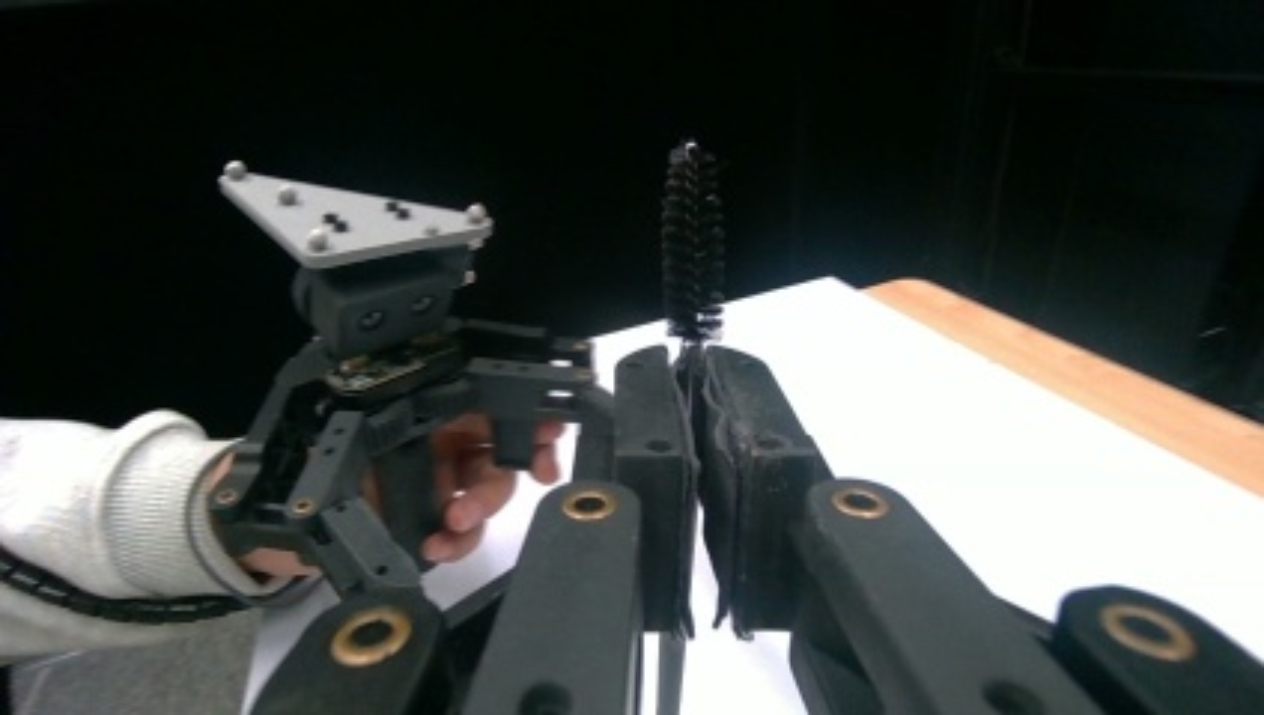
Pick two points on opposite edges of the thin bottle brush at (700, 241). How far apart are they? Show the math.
Actual size ≈ 1.1 cm
Edge pixels: (663, 241), (722, 241)
Size in the image = 722 - 663 = 59 px
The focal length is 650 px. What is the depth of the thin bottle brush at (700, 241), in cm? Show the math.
Distance from the camera = focal length × actual size / size in the image = 650 × 1.1 / 59 = 12.1 cm
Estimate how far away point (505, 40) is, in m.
0.99
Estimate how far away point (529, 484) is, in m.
0.41
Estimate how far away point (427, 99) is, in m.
0.97
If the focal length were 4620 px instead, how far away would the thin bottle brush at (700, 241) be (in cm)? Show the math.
Distance from the camera = focal length × actual size / size in the image = 4620 × 1.1 / 59 = 86.1 cm
